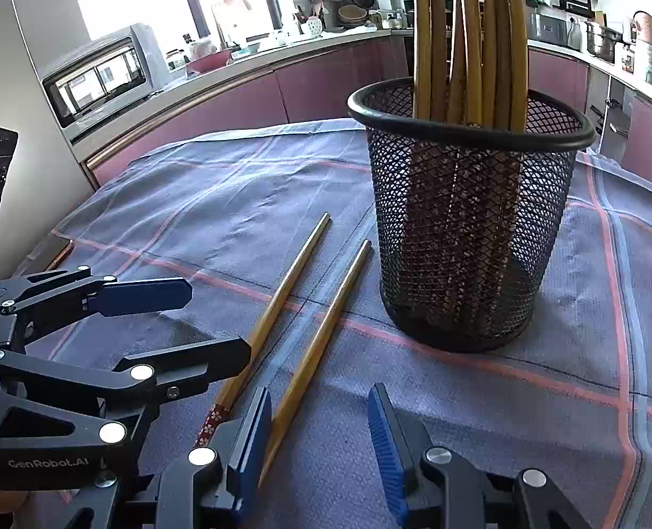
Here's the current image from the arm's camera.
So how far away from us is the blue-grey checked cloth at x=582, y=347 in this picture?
4.7 inches
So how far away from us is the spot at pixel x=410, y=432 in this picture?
3.2 inches
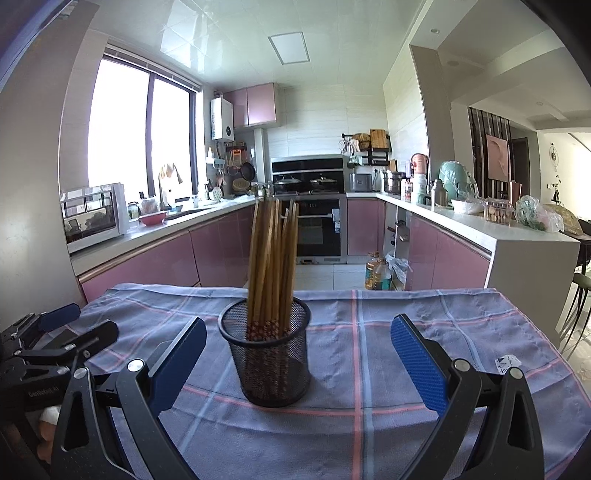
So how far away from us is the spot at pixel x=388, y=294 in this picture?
15.6 inches
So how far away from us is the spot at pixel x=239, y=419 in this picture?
7.4 inches
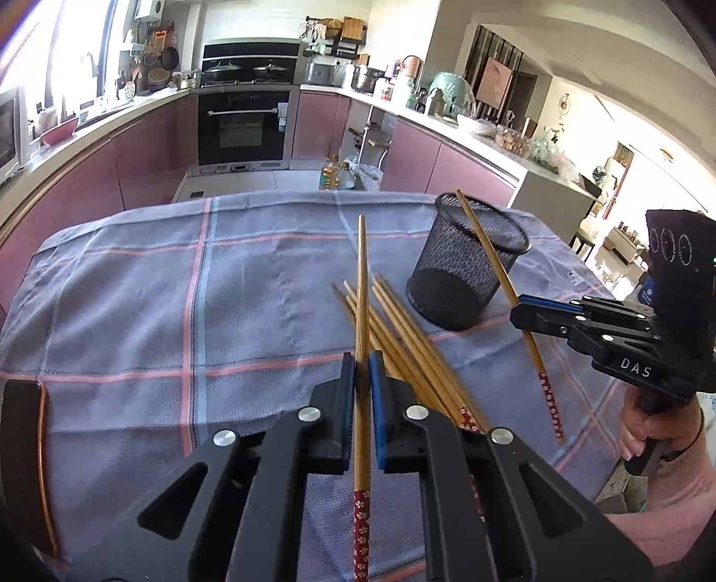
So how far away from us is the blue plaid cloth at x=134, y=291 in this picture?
7.3 inches
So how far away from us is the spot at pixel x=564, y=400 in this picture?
7.8 inches
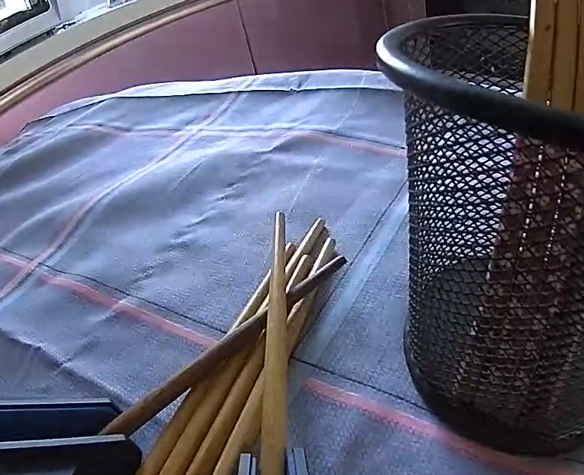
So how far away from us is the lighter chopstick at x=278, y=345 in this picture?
5.5 inches
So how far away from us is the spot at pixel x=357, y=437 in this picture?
4.9 inches
